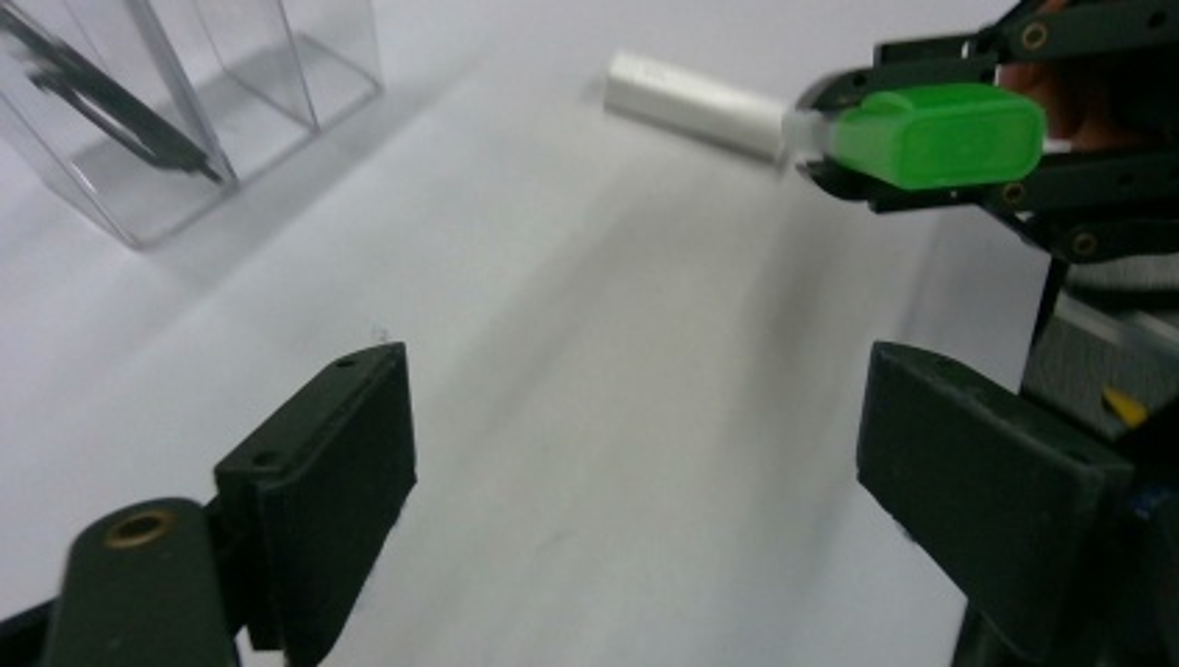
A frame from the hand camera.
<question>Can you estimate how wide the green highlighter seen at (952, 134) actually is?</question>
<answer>2.4 cm</answer>
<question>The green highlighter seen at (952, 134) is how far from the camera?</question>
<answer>13.1 cm</answer>
